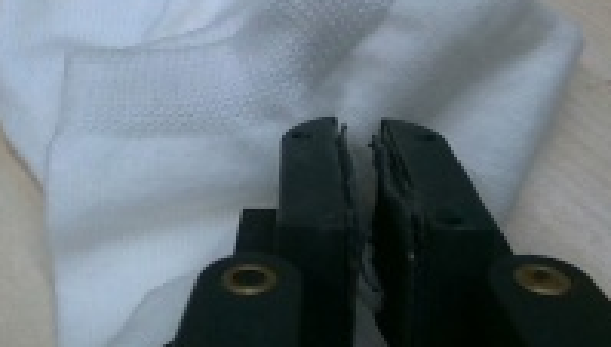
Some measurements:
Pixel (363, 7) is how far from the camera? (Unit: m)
0.087
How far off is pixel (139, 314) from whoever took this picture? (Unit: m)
0.095
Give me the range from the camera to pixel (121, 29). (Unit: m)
0.123
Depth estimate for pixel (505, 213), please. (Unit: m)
0.105
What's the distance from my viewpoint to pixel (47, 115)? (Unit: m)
0.114
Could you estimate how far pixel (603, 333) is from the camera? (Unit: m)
0.061
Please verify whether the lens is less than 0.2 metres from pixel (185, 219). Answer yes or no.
yes
